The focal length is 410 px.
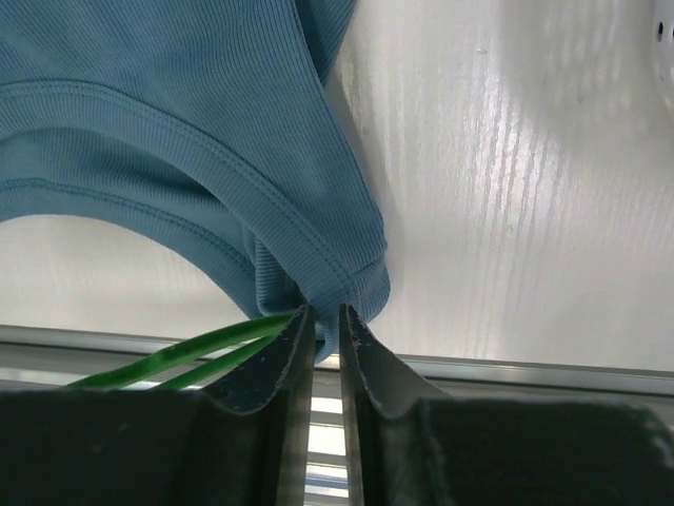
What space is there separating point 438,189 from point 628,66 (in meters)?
0.07

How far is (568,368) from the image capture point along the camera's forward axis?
18.8 centimetres

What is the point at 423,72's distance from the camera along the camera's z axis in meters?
0.15

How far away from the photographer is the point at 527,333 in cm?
18.4

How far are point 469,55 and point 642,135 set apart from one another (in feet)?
0.23

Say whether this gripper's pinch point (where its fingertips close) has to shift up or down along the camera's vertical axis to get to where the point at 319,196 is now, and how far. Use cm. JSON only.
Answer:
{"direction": "up", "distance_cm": 4.3}

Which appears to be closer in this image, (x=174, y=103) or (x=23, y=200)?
(x=174, y=103)

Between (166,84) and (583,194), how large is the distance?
162 millimetres

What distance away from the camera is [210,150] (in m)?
0.15

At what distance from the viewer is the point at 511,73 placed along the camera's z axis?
146 mm

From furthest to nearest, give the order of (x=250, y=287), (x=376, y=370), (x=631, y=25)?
(x=250, y=287) > (x=631, y=25) > (x=376, y=370)

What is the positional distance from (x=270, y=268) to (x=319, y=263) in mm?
24

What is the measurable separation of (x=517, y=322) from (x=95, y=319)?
0.21 meters

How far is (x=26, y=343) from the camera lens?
0.24 meters

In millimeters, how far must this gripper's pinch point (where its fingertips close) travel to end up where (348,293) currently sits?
15

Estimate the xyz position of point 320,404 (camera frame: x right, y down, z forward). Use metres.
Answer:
(-0.009, 0.079, 0.220)

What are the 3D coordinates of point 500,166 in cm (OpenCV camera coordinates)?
(6.3, -3.5, 15.8)

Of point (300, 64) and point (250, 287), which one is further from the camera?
point (250, 287)

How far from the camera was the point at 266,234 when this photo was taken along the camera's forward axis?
15.8 centimetres

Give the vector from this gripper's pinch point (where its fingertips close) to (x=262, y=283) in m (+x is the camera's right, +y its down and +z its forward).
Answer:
(-0.027, -0.009, 0.022)

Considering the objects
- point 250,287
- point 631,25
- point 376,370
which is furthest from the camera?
point 250,287

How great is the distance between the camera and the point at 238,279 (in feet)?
0.60

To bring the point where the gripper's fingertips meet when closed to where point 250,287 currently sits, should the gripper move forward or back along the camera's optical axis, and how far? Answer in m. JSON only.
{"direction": "forward", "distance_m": 0.034}

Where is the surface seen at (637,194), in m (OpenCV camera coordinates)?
(0.114, -0.023, 0.155)

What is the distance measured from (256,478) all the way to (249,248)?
124 millimetres

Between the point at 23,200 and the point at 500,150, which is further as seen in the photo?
the point at 23,200

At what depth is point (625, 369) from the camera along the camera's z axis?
0.18 metres
